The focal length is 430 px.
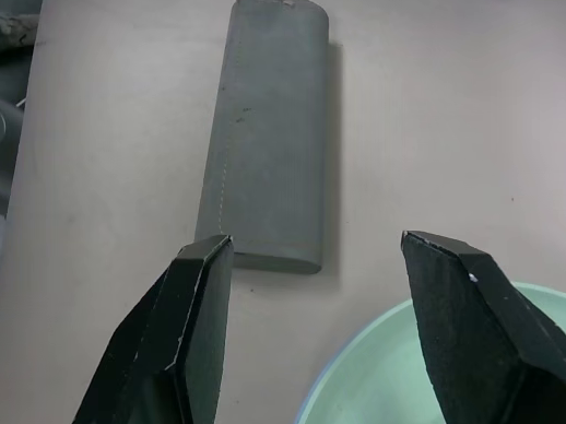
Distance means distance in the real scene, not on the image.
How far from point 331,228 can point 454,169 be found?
0.076 m

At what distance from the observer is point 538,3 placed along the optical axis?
0.286 metres

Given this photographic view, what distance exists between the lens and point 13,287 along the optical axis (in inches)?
7.33

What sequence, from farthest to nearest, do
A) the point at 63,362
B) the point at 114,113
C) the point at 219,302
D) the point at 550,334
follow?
the point at 114,113, the point at 63,362, the point at 219,302, the point at 550,334

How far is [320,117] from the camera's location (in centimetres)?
21.4

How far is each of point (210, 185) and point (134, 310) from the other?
0.127 meters

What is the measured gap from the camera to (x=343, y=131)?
0.237m

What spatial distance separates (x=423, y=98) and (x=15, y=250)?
22.7cm

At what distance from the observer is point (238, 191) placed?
19.2cm

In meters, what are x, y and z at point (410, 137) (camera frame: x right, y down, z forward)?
(0.070, -0.041, 0.238)

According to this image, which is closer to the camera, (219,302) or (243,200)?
(219,302)

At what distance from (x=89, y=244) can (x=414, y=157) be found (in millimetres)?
171

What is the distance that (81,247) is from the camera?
0.197 metres

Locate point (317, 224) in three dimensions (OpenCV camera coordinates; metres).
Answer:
(0.016, 0.006, 0.195)

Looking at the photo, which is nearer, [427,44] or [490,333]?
[490,333]

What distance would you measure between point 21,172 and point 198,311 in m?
0.180

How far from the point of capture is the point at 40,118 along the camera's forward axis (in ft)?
0.712

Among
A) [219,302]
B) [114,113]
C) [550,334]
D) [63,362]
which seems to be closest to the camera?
[550,334]

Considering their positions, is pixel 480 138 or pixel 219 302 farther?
pixel 480 138

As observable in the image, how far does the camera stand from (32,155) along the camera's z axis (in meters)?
0.209

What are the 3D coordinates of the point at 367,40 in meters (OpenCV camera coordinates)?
(0.051, -0.104, 0.260)

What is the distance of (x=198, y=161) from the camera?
218 millimetres

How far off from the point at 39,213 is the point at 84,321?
0.057 m
